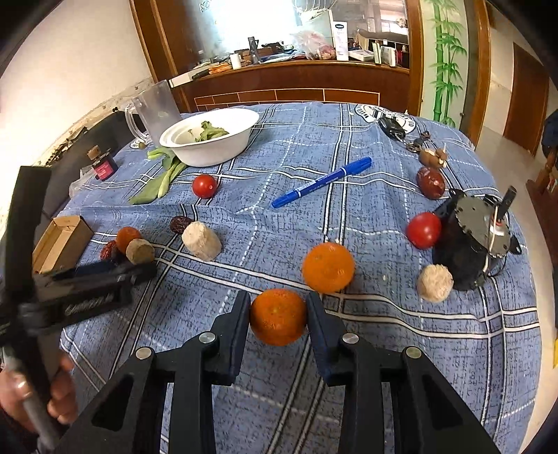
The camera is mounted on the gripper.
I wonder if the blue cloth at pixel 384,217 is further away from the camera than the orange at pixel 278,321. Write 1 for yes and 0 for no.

1

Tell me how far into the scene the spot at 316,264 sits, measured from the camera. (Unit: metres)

0.137 m

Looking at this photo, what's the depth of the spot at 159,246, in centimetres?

20.8 cm

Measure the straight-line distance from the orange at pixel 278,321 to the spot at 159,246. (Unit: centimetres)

16.8 cm

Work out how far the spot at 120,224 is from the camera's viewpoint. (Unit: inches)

10.0 in

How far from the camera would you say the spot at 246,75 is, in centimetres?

69.4 cm

